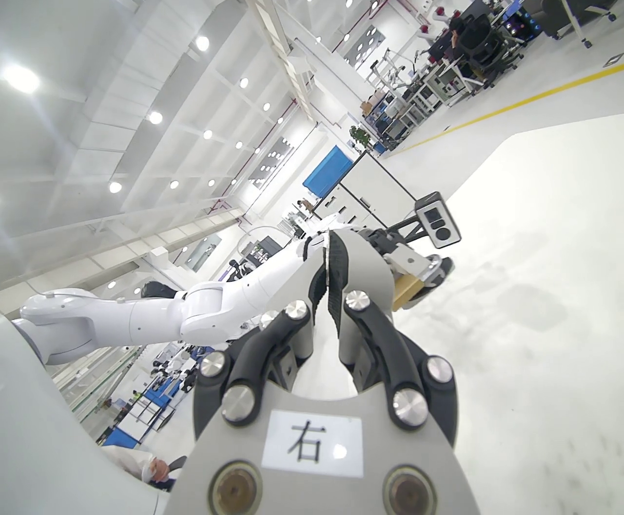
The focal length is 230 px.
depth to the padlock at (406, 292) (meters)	0.18
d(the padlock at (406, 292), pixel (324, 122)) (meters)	5.90
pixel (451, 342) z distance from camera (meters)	0.29
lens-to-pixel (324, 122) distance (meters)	5.37
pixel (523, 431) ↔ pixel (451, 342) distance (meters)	0.12
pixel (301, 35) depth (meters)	4.01
